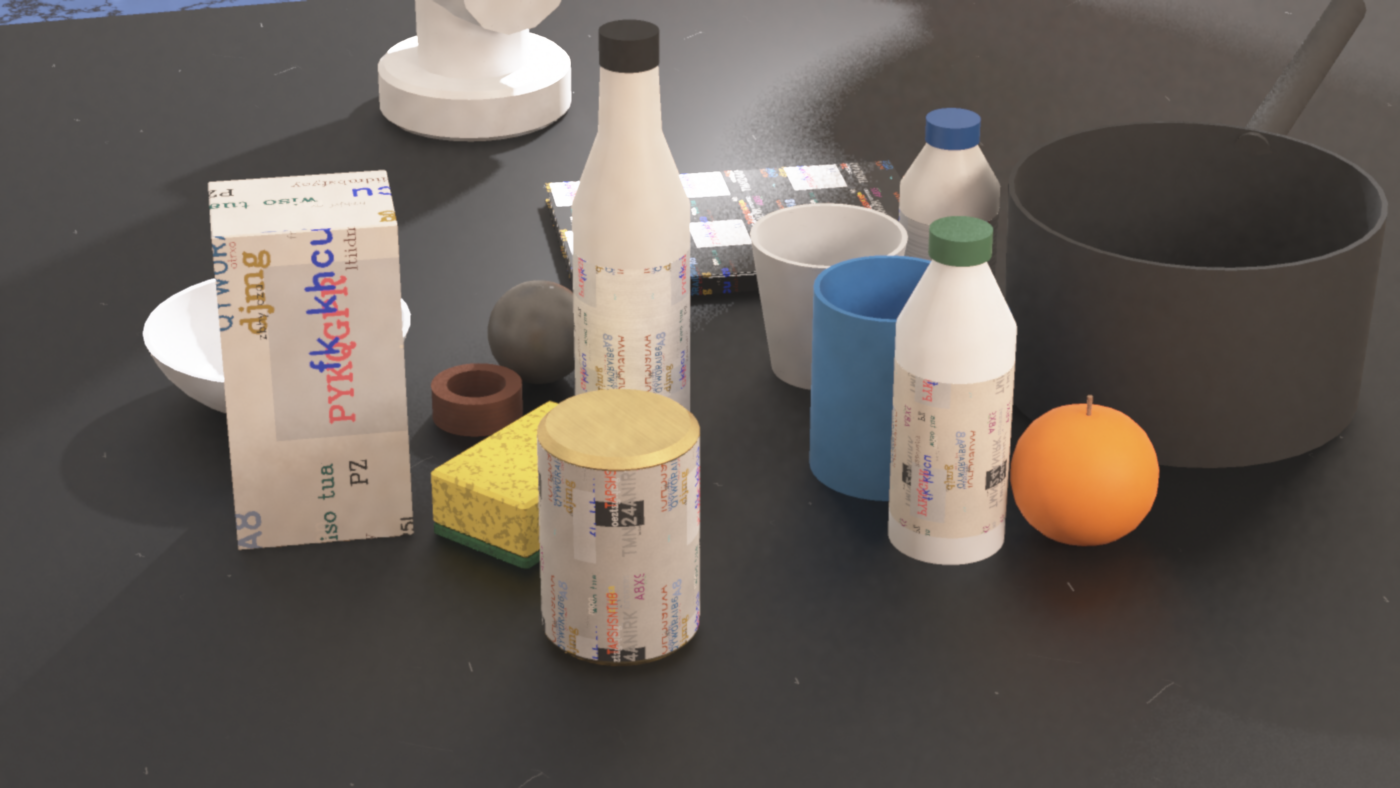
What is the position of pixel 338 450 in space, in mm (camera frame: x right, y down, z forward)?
(-177, 28, 1369)

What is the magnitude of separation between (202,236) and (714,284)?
324 millimetres

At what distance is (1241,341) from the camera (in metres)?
1.43

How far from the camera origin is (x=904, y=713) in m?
1.26

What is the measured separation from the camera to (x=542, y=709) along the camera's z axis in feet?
4.14

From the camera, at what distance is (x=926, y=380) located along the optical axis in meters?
1.33

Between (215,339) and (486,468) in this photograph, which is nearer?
(486,468)

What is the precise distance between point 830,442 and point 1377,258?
0.31 metres

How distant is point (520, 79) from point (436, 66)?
0.188 ft

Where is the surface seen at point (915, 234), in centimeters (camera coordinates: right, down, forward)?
(11.9, -8.8, 155.3)

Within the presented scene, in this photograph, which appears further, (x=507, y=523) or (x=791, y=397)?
(x=791, y=397)

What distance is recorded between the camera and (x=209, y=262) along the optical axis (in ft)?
5.53

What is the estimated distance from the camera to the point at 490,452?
1400 millimetres

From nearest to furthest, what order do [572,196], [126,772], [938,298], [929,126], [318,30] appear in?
[126,772] < [938,298] < [929,126] < [572,196] < [318,30]

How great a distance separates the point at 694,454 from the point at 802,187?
20.54 inches

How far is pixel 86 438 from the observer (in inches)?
58.59

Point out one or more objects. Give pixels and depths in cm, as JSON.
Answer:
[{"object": "box", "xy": [312, 357], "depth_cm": 134.4}]

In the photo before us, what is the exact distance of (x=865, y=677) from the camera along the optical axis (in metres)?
1.29
